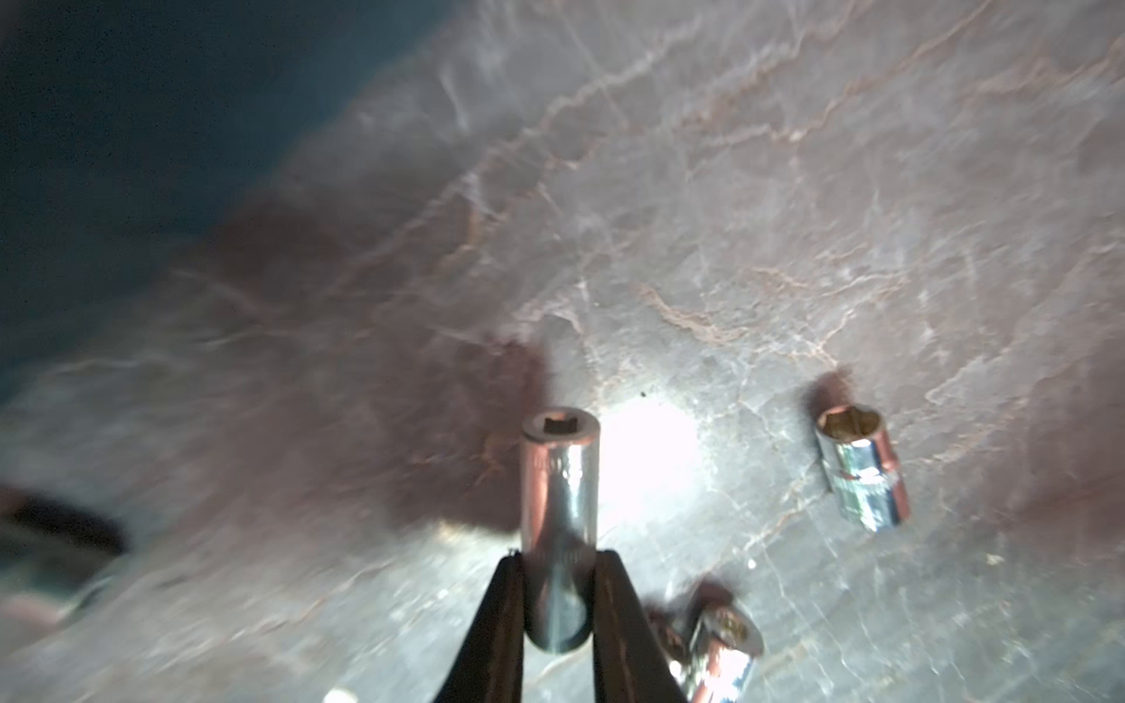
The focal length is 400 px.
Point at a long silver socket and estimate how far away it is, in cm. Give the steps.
Pixel: (564, 574)
Endpoints: (521, 528), (596, 531)
Apparent span = √((596 - 521)² + (531 - 528)²) = 75 px
Real span ≈ 1.5 cm
Distance = focal length × real span / apparent span = 400 × 1.5 / 75 = 8.0 cm
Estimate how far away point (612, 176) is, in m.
0.090
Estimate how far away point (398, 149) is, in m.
0.082
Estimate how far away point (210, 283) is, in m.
0.082
